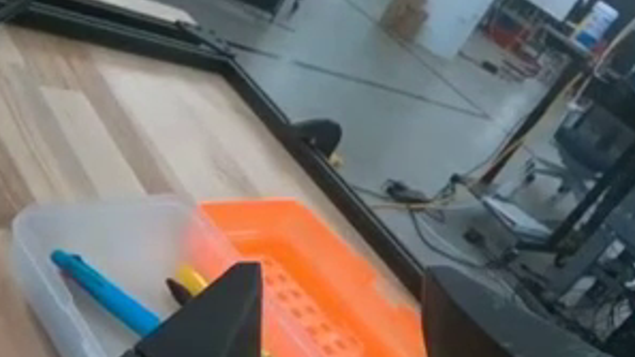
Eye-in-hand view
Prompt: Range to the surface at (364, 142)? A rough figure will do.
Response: 148 in or so.

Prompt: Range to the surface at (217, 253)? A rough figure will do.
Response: 18 in or so.

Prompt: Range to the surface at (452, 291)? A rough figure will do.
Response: 4 in or so.

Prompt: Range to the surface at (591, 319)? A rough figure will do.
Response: 125 in or so.

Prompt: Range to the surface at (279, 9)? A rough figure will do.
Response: 181 in or so.

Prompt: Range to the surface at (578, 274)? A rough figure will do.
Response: 126 in or so.

